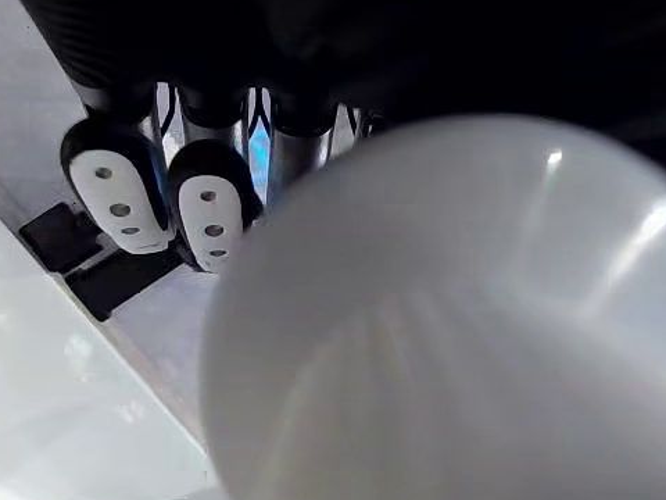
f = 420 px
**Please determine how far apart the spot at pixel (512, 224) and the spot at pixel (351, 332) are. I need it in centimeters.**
5cm

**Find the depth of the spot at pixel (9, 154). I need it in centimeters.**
33cm

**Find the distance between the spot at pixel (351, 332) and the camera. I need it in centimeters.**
12cm

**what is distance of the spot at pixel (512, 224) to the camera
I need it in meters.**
0.11m

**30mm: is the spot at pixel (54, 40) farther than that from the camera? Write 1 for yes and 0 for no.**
1

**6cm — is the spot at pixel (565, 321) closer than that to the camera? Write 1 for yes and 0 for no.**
0

